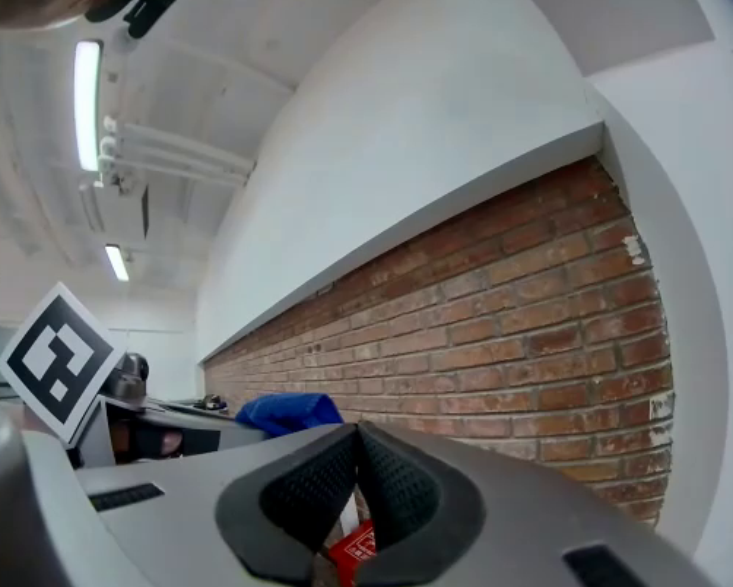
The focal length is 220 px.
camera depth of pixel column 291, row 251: 0.91 meters
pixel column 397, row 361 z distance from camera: 0.65 meters
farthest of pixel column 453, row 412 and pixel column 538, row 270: Pixel column 453, row 412
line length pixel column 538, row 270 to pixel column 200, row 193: 2.90 meters
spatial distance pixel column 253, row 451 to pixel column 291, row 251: 0.93 meters
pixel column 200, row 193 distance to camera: 1.99 meters
